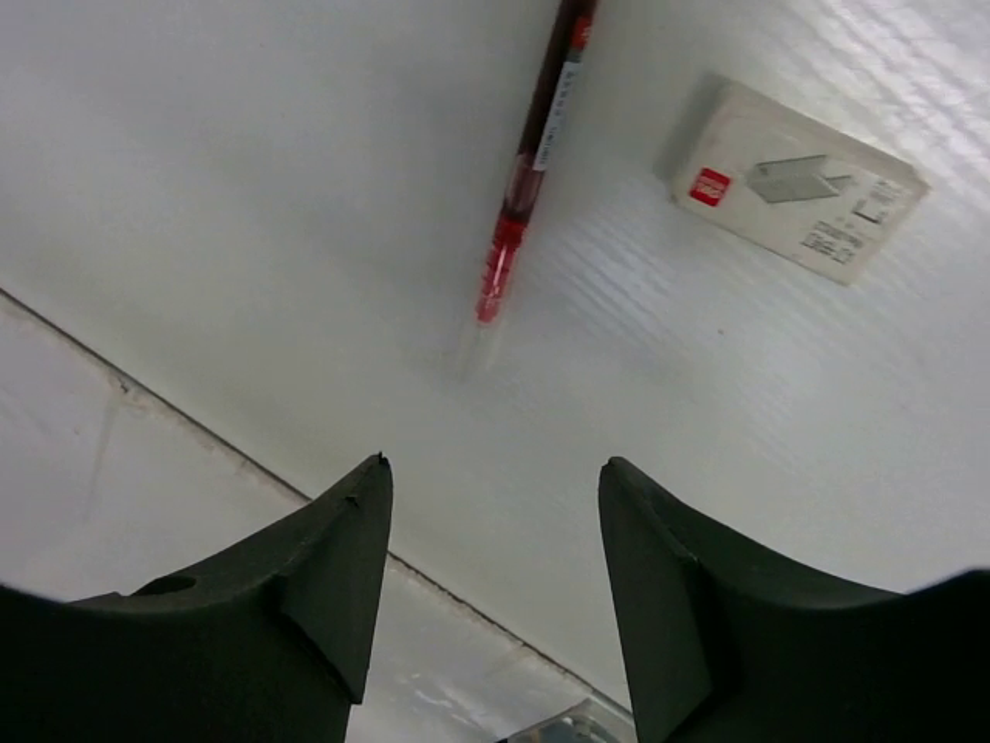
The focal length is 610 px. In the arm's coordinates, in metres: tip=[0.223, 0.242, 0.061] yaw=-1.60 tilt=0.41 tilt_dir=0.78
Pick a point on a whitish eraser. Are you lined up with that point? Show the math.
Whitish eraser: at (797, 178)
Where the gripper would land: (561, 329)
Gap right in the image ~ 0.059 m
Gap up in the image ~ 0.060 m
Image right, in the arm's axes = (cos(yaw), sin(yaw)) = (cos(-1.60), sin(-1.60)) = (-0.029, -1.000)
Image up, in the arm's axes = (-sin(yaw), cos(yaw)) = (1.000, -0.029)
Move = gap right * image right + gap up * image up = 0.059 * (-0.029, -1.000) + 0.060 * (1.000, -0.029) = (0.058, -0.061) m
Goal = tip + move = (0.223, 0.242) + (0.058, -0.061) = (0.281, 0.181) m
Distance to move = sqrt(0.058**2 + (-0.061)**2) = 0.084 m
Lined up (within 0.02 m)? 0.084 >= 0.02, so no
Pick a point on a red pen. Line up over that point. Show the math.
Red pen: at (526, 155)
Where the gripper would land: (561, 329)
Gap right in the image ~ -0.012 m
Gap up in the image ~ 0.059 m
Image right, in the arm's axes = (cos(yaw), sin(yaw)) = (cos(-1.60), sin(-1.60)) = (-0.029, -1.000)
Image up, in the arm's axes = (-sin(yaw), cos(yaw)) = (1.000, -0.029)
Move = gap right * image right + gap up * image up = -0.012 * (-0.029, -1.000) + 0.059 * (1.000, -0.029) = (0.059, 0.010) m
Goal = tip + move = (0.223, 0.242) + (0.059, 0.010) = (0.282, 0.252) m
Distance to move = sqrt(0.059**2 + 0.010**2) = 0.060 m
Lined up before the move (within 0.02 m)? 0.060 >= 0.02, so no
